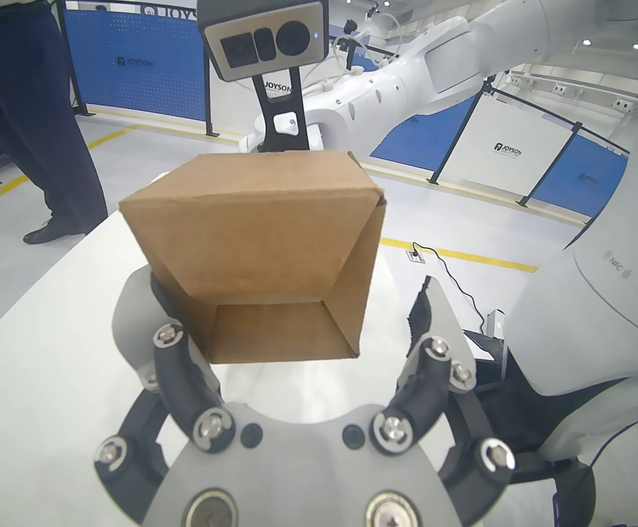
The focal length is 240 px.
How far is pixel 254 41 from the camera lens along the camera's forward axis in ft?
0.39

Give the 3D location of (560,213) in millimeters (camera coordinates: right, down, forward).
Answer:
(3783, -809, 3264)

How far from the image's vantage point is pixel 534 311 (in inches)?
14.42

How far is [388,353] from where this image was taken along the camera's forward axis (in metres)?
0.38

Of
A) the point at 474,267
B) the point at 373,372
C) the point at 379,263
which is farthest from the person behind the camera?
the point at 474,267

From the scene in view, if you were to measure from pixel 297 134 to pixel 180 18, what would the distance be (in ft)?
10.37

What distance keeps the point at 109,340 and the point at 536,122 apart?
4201mm

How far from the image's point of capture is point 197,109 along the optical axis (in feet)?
8.64

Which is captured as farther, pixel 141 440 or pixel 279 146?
pixel 279 146

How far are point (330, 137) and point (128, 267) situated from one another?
1.196 feet

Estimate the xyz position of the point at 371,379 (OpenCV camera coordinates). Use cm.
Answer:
(9.5, 15.8, 33.4)

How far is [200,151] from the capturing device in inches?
94.21

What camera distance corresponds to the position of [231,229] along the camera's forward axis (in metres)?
0.08

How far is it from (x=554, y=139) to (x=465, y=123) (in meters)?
1.22

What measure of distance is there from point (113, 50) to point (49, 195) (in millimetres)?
2476

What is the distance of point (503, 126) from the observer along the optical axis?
267.3 cm

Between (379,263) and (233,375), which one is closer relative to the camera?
(233,375)

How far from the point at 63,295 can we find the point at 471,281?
203.3cm

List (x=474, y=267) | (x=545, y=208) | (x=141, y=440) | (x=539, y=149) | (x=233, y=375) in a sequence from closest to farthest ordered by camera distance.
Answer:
(x=141, y=440), (x=233, y=375), (x=474, y=267), (x=539, y=149), (x=545, y=208)

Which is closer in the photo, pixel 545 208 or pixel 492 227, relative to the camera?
pixel 492 227

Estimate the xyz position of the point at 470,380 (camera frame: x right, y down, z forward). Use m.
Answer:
(0.056, 0.038, 0.078)

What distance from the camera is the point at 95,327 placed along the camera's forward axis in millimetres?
294

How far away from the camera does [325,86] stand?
0.872 feet
